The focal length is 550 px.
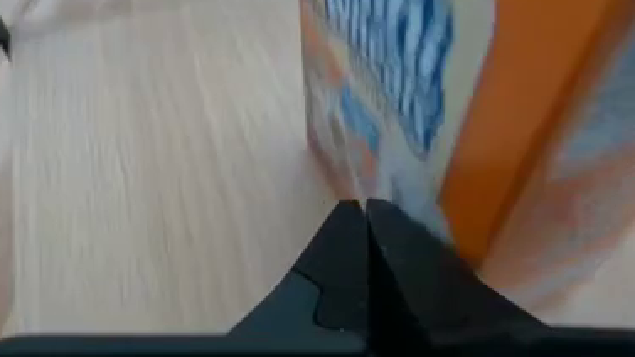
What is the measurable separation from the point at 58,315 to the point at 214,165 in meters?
0.059

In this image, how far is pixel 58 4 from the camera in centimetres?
42.5

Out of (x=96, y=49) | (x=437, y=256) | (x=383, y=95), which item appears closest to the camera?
(x=437, y=256)

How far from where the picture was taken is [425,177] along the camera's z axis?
0.104 metres

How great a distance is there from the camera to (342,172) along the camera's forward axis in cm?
14.9

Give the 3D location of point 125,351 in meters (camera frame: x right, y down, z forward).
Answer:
(-0.012, 0.011, 0.034)

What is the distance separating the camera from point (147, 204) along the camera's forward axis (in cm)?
15.9

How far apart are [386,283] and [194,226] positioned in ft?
0.290

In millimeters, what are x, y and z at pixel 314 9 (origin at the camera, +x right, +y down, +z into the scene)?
(-1, -41, 128)

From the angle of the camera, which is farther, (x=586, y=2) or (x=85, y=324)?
(x=85, y=324)

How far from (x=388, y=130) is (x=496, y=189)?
33 mm

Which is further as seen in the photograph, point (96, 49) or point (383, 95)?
point (96, 49)

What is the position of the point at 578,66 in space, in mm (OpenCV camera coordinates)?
(29, -12, 60)

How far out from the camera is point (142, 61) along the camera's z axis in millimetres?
189

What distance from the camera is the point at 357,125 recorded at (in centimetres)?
12.8

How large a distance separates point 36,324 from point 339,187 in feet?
0.286

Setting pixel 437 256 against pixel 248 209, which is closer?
pixel 437 256

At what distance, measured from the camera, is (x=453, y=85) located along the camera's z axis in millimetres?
83

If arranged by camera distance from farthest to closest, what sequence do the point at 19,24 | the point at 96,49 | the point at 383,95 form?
the point at 19,24 → the point at 96,49 → the point at 383,95

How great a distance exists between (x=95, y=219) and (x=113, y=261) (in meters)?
0.015

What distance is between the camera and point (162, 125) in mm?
174

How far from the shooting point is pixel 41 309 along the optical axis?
14.1 cm

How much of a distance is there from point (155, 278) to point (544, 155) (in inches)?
4.26
